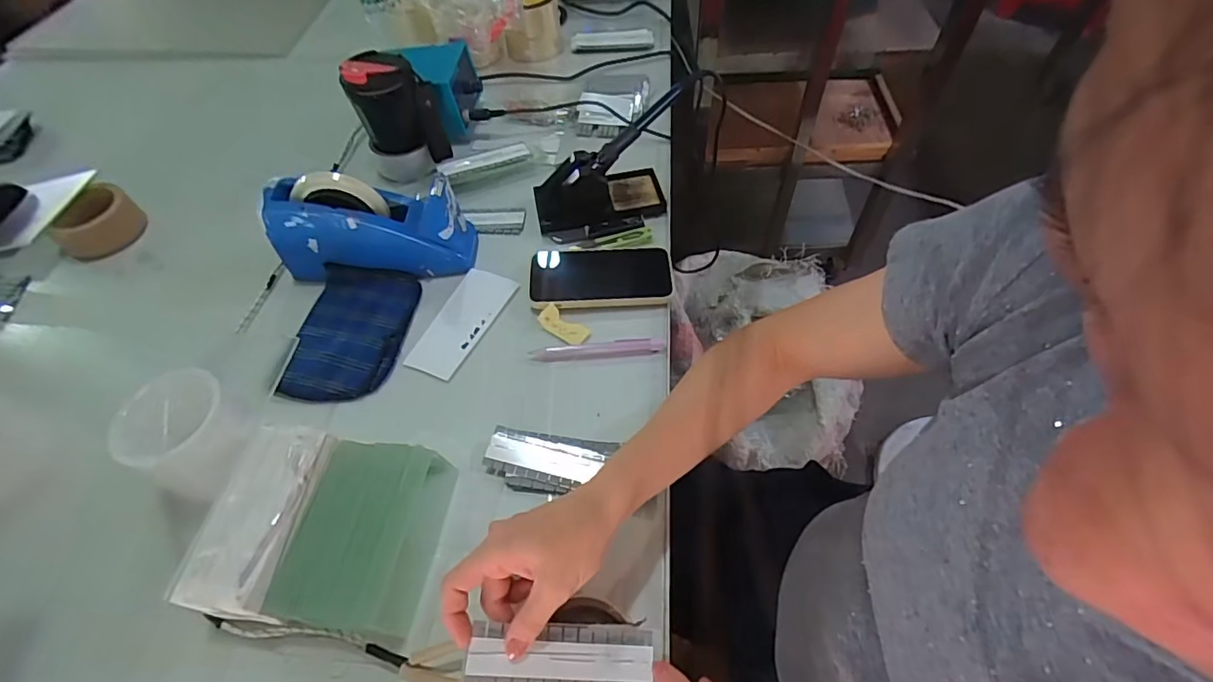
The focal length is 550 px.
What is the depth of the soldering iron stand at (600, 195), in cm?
68.4
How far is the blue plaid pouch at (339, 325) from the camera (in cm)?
59.8
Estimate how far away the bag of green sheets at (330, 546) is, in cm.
44.7
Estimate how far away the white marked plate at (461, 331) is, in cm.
61.2
